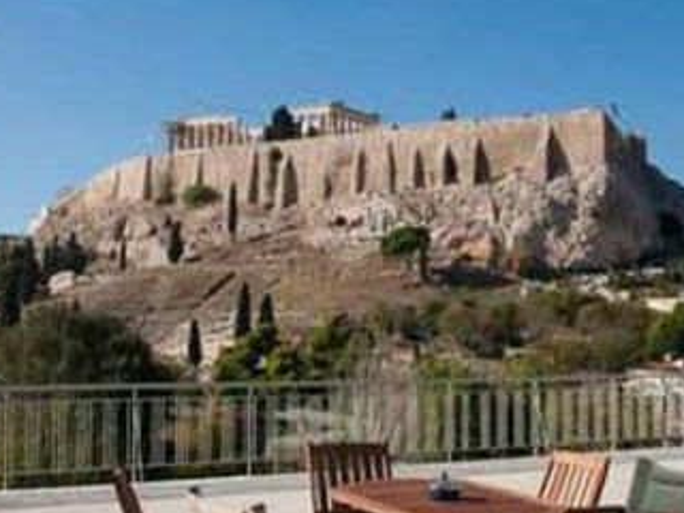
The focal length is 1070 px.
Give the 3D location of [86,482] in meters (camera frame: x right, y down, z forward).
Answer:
(-2.05, 1.82, 8.66)

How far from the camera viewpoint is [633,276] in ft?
196

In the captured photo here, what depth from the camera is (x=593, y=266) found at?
204 ft

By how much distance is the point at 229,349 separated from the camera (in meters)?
42.2

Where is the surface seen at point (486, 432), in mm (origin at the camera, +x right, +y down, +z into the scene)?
(1395, 1704, 10188)

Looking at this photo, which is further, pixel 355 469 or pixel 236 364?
pixel 236 364

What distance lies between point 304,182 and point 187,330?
68.0 feet

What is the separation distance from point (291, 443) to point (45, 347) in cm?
1288

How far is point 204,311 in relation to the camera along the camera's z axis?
192ft

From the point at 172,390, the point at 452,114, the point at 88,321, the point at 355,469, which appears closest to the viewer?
the point at 355,469

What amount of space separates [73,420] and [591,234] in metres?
56.2

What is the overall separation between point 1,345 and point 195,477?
45.7ft

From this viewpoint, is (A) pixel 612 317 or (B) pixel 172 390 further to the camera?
(A) pixel 612 317

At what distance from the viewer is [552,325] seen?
157ft

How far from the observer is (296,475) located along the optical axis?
9057mm

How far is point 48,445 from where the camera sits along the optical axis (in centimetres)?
853

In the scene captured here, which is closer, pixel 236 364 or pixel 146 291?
pixel 236 364

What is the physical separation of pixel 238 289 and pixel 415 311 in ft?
39.4

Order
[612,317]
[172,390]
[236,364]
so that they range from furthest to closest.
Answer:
[612,317] → [236,364] → [172,390]

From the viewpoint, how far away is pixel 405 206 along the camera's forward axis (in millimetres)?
67925

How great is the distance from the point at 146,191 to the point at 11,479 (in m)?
73.1

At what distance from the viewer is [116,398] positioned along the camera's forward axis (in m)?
9.01

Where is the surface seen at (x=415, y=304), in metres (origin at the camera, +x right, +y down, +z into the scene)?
(3.85, 2.51, 55.22)
